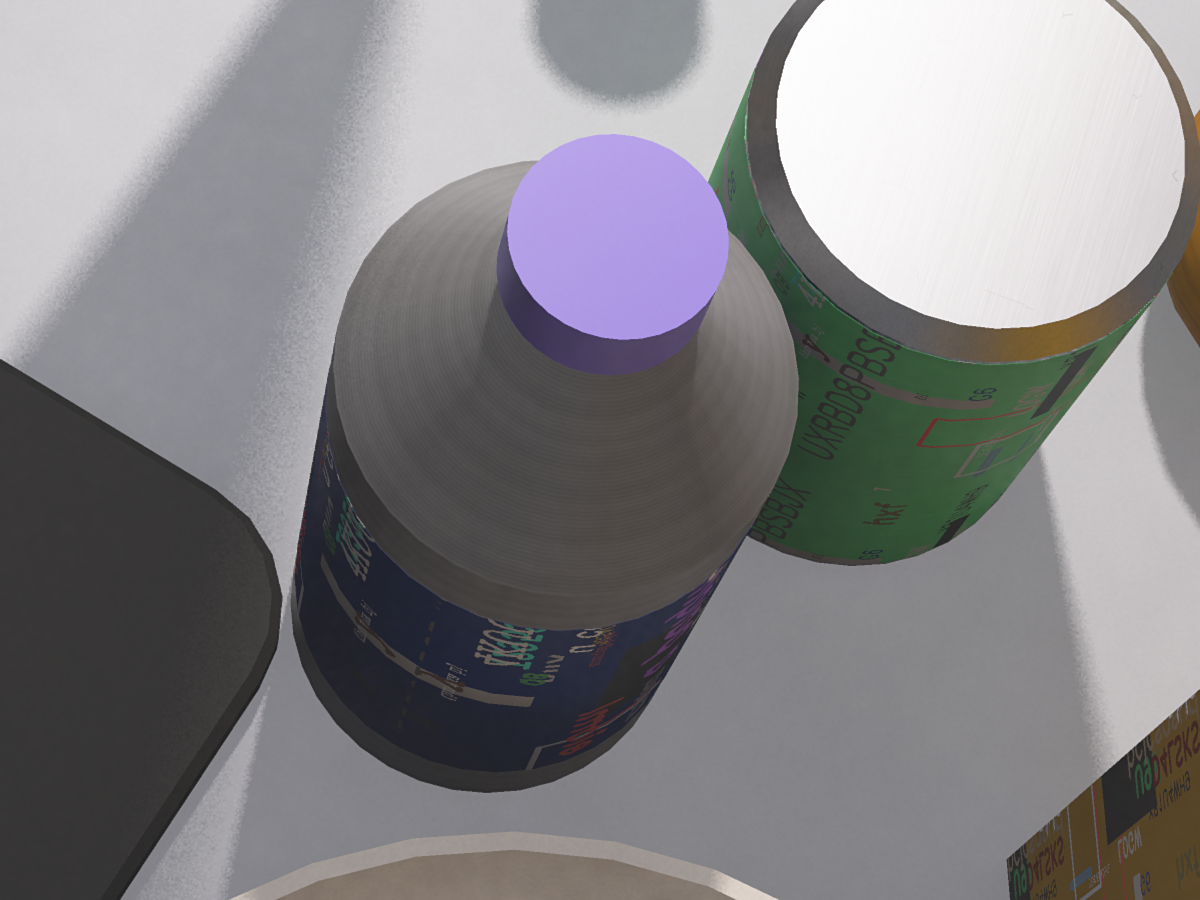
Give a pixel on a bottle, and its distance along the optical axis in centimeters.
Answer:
[535,461], 46.2 centimeters

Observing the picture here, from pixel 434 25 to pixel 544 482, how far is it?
0.631ft

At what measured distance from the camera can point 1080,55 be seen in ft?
1.722

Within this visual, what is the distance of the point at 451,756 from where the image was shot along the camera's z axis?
563 millimetres

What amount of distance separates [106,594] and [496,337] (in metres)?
0.145

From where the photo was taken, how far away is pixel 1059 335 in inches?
20.06

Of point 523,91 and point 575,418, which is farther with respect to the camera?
point 523,91

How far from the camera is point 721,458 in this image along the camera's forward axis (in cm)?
47.3

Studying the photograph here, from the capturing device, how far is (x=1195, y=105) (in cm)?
65.2

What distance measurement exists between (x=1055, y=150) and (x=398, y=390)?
0.118 m

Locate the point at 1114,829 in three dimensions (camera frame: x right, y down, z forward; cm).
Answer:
(8.3, 6.1, 52.9)

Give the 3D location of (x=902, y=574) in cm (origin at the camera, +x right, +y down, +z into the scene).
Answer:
(5.6, 2.3, 60.9)

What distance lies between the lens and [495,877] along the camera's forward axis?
0.532 m

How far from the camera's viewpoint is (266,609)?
1.898 feet

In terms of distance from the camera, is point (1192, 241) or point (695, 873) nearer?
point (695, 873)

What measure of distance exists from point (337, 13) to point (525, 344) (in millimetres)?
196

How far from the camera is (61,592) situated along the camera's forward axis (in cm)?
57.4

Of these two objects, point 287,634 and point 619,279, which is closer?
point 619,279
